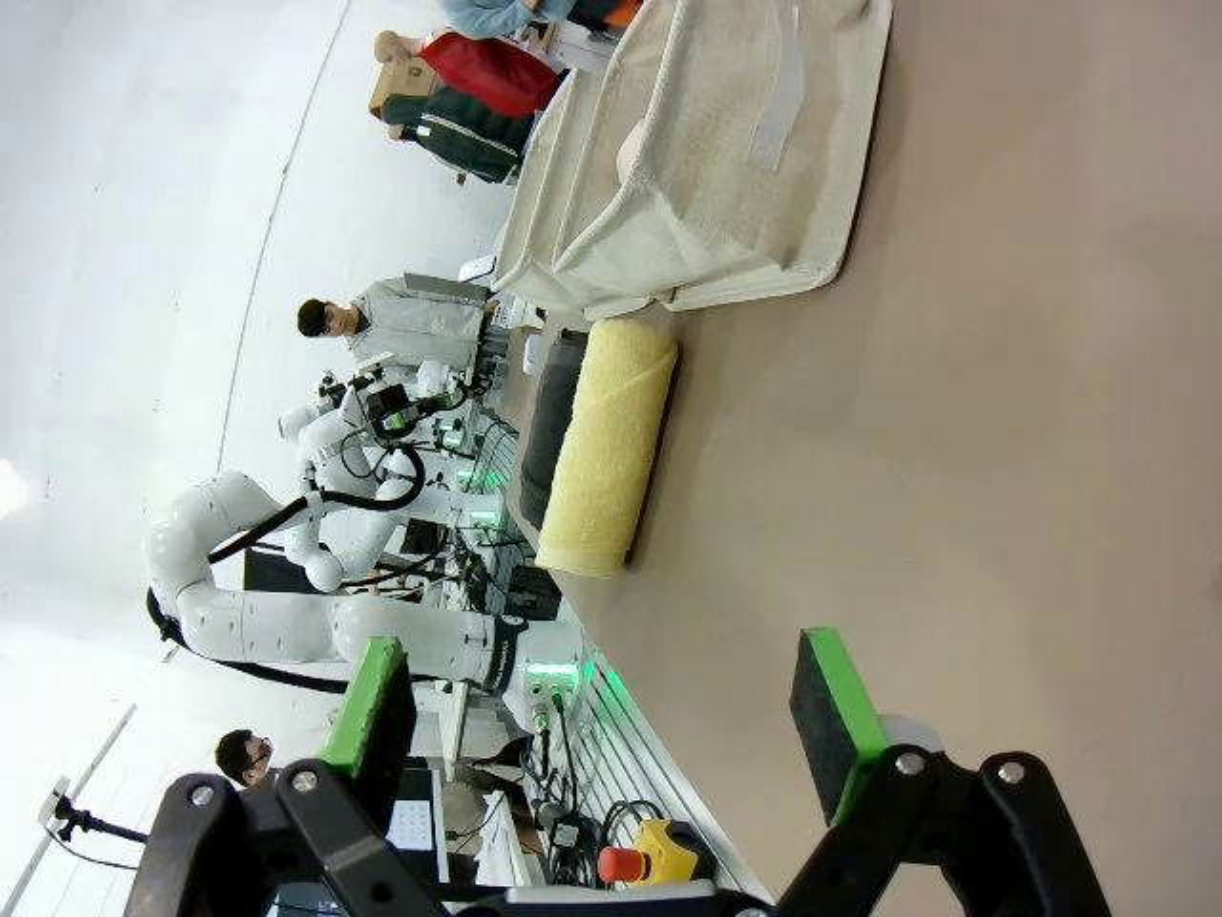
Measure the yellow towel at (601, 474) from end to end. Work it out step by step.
Real span ≈ 21.2 cm
Endpoints: (577, 574), (640, 322)
Span in the image = √((640 - 577)² + (574 - 322)²) = 260 px
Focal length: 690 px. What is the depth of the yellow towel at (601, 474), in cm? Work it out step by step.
Distance from the camera = focal length · real span / span in the image = 690 · 21.2 / 260 = 56.3 cm
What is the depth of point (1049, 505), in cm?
21.6
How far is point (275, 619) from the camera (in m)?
0.922
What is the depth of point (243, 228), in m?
3.907
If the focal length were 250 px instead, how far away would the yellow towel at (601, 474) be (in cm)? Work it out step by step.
Distance from the camera = focal length · real span / span in the image = 250 · 21.2 / 260 = 20.4 cm
